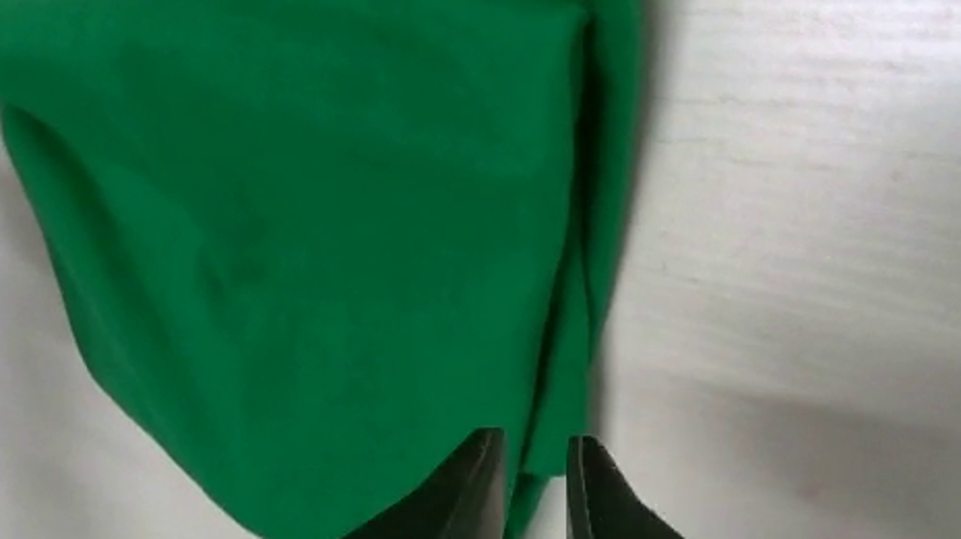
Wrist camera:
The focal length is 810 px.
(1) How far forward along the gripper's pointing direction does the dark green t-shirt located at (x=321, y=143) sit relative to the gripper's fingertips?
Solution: ~110 millimetres
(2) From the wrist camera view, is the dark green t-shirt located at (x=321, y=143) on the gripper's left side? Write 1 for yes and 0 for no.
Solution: 1
